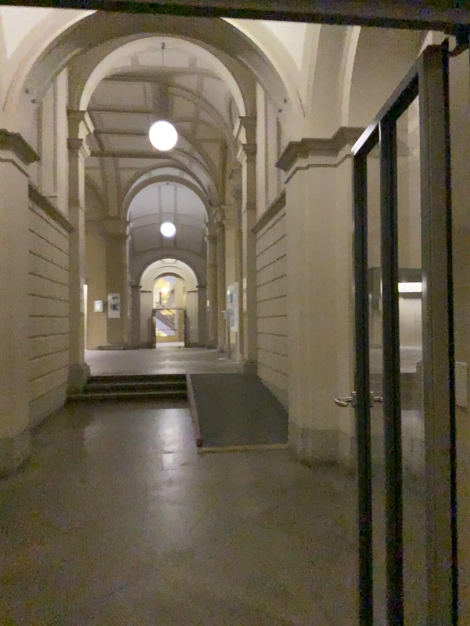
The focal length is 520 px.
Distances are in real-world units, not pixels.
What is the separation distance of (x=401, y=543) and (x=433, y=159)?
47.9 inches

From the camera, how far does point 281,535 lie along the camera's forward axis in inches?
129

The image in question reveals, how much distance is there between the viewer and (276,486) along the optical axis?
13.9ft

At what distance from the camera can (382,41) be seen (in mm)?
4641

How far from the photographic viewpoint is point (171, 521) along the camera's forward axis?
355 centimetres

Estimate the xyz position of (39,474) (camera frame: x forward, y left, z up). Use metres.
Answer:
(4.63, 1.72, -1.49)

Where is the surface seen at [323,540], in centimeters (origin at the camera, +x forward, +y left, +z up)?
(320, -55, -144)

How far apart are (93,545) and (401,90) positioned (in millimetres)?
2968

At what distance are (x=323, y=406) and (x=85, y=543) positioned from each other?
2464 mm

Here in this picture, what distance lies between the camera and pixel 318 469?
4.72 m

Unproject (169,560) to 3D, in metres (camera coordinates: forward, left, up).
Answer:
(2.97, 0.37, -1.44)

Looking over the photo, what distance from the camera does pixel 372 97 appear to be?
4.64 meters

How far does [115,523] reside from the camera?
351cm

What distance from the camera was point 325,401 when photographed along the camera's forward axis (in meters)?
4.84

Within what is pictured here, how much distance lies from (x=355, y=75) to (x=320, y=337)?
94.2 inches

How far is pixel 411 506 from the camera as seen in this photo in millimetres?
1640
